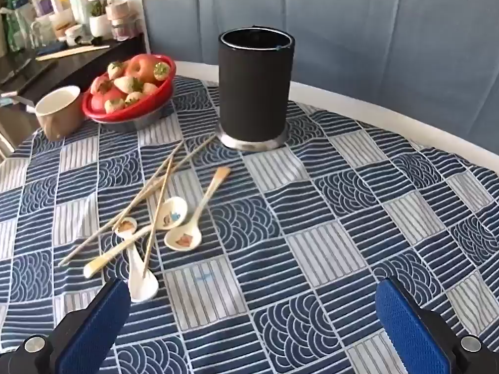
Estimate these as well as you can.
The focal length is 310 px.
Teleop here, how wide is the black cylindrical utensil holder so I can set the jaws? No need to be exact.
10 cm
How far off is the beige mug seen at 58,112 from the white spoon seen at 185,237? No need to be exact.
34 cm
